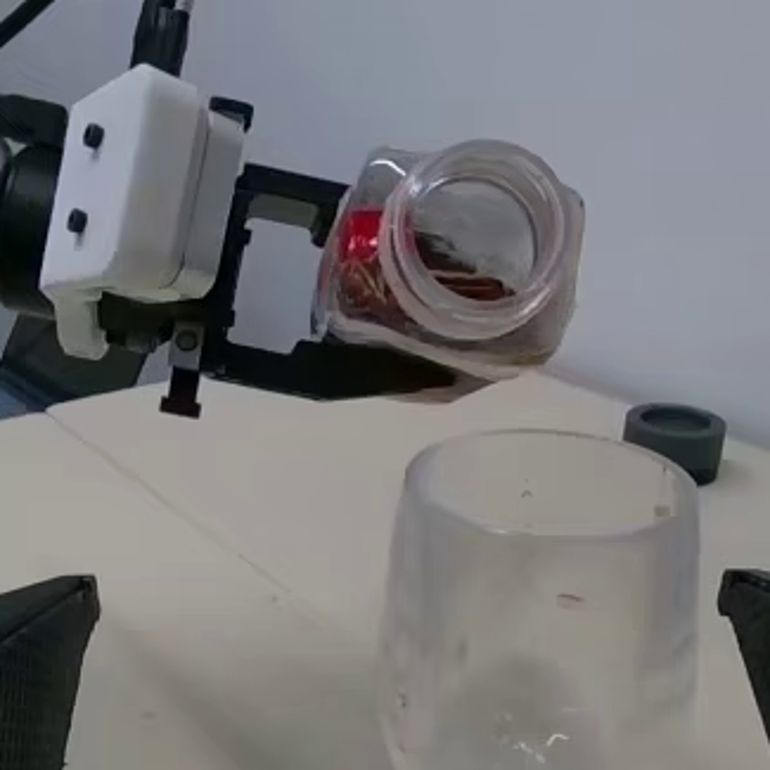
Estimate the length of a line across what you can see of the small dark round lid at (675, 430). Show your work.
True span ≈ 5.9 cm
Endpoints: (635, 407), (721, 458)
Apparent span = √((721 − 635)² + (458 − 407)²) = 100 px
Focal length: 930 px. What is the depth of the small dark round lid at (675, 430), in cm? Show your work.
Distance from the camera = focal length × true span / apparent span = 930 × 5.9 / 100 = 54.9 cm
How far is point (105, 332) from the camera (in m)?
0.261
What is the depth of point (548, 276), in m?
0.204
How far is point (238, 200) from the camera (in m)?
0.264
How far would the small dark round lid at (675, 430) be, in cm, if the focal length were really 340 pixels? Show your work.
Distance from the camera = focal length × true span / apparent span = 340 × 5.9 / 100 = 20.1 cm
